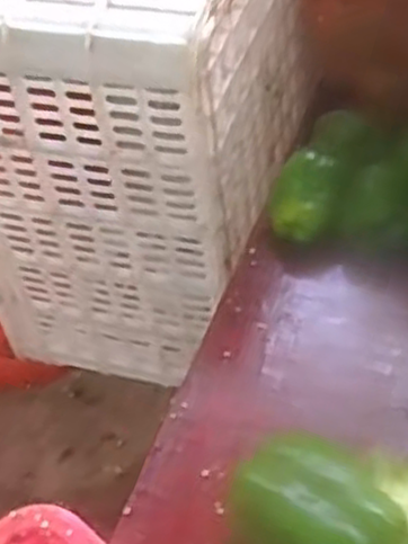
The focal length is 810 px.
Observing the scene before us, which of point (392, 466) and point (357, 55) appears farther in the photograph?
point (357, 55)

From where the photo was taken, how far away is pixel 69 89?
686 mm

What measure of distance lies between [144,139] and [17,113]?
118mm

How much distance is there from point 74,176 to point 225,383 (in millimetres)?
248

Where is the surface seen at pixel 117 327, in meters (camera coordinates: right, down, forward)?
(-0.097, 0.061, 0.940)

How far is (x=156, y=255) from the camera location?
0.81 m

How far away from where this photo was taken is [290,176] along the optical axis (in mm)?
734

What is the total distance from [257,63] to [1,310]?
0.42 meters

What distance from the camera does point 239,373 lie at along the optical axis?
2.192 feet

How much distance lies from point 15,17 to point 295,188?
287 mm

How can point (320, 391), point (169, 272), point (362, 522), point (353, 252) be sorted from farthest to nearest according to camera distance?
point (169, 272) → point (353, 252) → point (320, 391) → point (362, 522)

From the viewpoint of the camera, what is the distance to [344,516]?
50.9cm

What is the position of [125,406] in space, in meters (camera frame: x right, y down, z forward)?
(-0.092, 0.156, 1.000)

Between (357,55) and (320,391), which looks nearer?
(320,391)

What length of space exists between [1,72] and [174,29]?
160 millimetres

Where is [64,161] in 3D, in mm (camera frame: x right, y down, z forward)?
(-130, -104, 758)

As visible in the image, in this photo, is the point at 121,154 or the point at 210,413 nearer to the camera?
the point at 210,413

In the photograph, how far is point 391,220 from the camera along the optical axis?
70.9cm

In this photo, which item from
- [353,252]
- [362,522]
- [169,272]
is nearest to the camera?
[362,522]

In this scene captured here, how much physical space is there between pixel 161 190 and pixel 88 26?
17.1 centimetres

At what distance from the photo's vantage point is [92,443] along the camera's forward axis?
968 millimetres

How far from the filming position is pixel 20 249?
0.87 m

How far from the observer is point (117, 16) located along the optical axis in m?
0.65
